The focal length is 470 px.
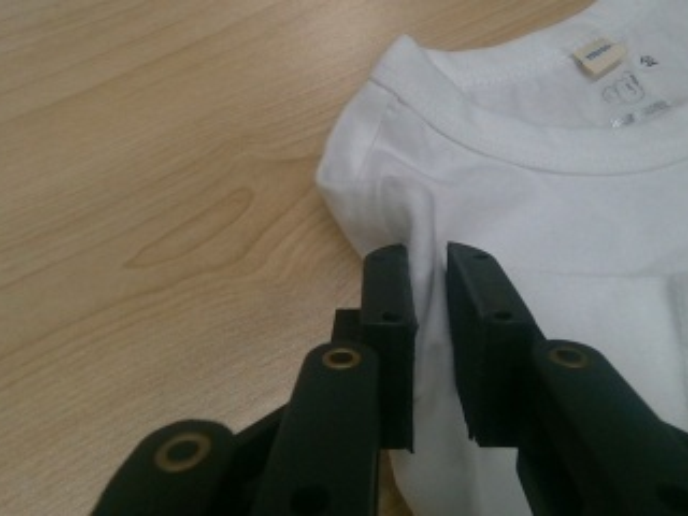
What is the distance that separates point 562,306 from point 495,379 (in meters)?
0.03

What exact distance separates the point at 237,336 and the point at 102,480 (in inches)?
1.53

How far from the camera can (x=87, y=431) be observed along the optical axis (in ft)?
0.34

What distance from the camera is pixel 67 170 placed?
0.14 meters

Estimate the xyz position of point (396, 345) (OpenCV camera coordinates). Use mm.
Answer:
(9, 14, 74)

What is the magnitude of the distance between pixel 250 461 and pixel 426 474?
0.04 m

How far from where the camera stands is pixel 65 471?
9.9cm

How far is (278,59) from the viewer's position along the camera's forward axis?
15.5 cm

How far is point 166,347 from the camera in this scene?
0.365 ft

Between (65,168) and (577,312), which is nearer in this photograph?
(577,312)

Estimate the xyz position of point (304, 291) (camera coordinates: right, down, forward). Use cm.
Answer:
(-1.0, 0.8, 11.7)

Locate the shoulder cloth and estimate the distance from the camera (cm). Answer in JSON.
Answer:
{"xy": [566, 162], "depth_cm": 12.0}

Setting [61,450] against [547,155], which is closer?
[61,450]

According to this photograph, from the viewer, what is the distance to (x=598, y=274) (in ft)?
0.33

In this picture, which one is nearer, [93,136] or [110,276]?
[110,276]

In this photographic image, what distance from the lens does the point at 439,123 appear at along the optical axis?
0.413 ft

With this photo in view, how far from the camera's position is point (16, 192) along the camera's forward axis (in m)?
0.13

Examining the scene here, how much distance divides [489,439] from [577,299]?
0.04 metres
